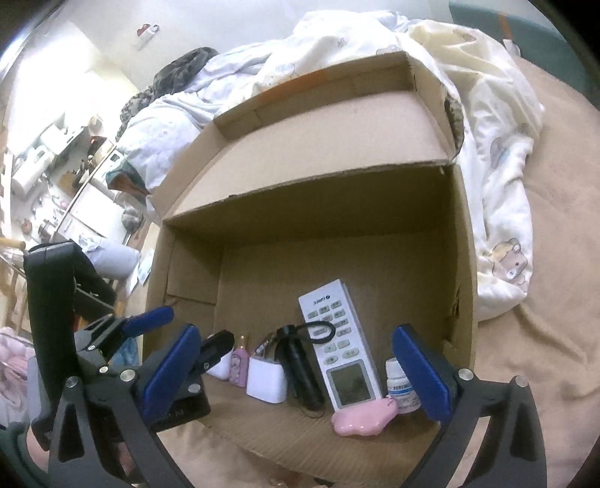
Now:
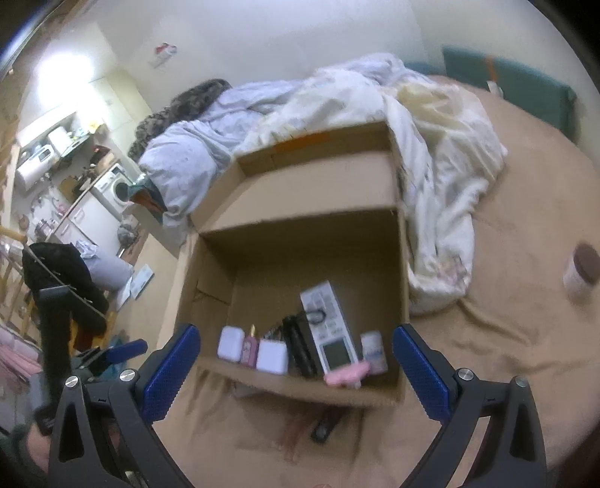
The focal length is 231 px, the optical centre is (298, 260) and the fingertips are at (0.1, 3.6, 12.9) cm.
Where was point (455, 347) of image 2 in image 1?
[507, 369]
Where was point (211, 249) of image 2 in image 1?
[181, 238]
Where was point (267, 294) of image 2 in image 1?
[258, 294]
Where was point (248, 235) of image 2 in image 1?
[227, 216]
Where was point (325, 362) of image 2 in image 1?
[334, 395]
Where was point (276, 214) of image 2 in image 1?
[262, 184]
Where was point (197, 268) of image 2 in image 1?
[164, 266]
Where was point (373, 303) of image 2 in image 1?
[404, 309]
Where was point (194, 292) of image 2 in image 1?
[163, 296]
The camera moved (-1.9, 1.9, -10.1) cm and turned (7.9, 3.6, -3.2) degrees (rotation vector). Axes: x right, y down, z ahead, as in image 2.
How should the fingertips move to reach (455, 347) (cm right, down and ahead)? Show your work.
Same point in image 1: (507, 369)
Lens distortion: too large to triangulate
Estimated depth ~ 22.1 cm
Right of the camera ~ 19.3 cm
Down from the camera ~ 10.6 cm
From the fingertips = (right, down, depth) - fingertips = (19.3, 10.6, 22.1) - (0.1, 3.6, 12.9) = (19.2, 7.0, 9.2) cm
Between the fingers? no
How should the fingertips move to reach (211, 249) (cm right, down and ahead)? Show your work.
Same point in image 1: (181, 238)
Lens distortion: too large to triangulate
Estimated depth ~ 35.1 cm
Right of the camera ~ -13.9 cm
Down from the camera ~ -1.9 cm
From the fingertips = (right, down, depth) - fingertips = (-13.9, -1.9, 35.1) - (0.1, 3.6, 12.9) = (-14.0, -5.5, 22.2) cm
Between the fingers? no
